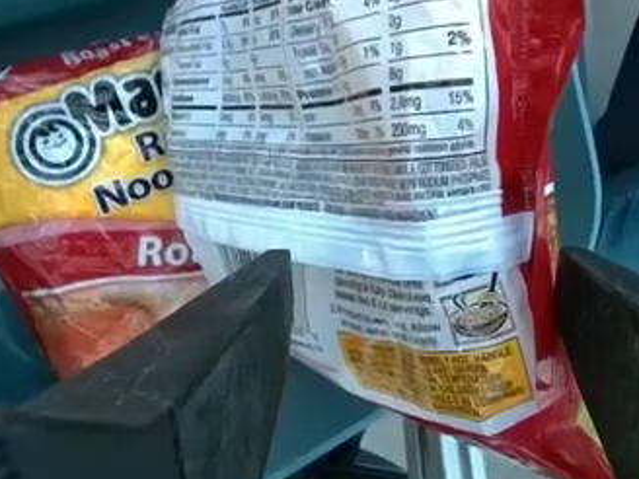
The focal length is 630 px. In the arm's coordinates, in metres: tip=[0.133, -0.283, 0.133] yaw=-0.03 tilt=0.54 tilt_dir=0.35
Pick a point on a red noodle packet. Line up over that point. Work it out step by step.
Red noodle packet: pixel (380, 145)
Where the gripper would land: (424, 279)
Error right in the image ≈ -0.009 m
Error up in the image ≈ 0.024 m
Image right, in the arm's axes = (cos(yaw), sin(yaw)) = (cos(-0.03), sin(-0.03)) = (1.000, -0.030)
Image up, in the arm's axes = (-sin(yaw), cos(yaw)) = (0.030, 1.000)
Move = error right × image right + error up × image up = -0.009 × (1.000, -0.030) + 0.024 × (0.030, 1.000) = (-0.008, 0.024) m
Goal = tip + move = (0.133, -0.283) + (-0.008, 0.024) = (0.125, -0.259) m
Length of the move = √((-0.008)² + 0.024²) = 0.025 m
Lined up already (within 0.02 m)? 0.025 ≥ 0.02, so no
